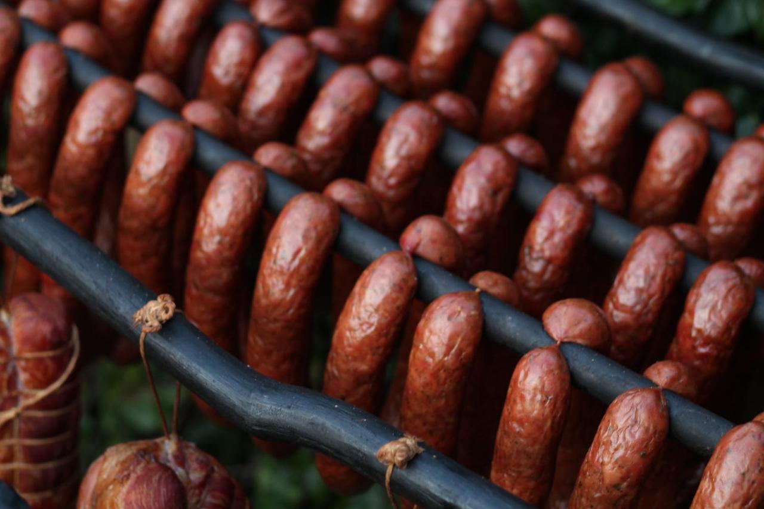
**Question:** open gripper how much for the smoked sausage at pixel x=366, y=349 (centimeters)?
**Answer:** 3.1 centimeters

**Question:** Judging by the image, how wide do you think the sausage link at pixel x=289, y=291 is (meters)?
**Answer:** 0.031 meters

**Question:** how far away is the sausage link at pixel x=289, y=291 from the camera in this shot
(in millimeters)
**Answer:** 743 millimeters

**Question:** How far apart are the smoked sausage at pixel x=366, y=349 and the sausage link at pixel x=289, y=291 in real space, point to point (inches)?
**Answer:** 2.1 inches

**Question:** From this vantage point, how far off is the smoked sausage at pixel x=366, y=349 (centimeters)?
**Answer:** 72.3 centimeters

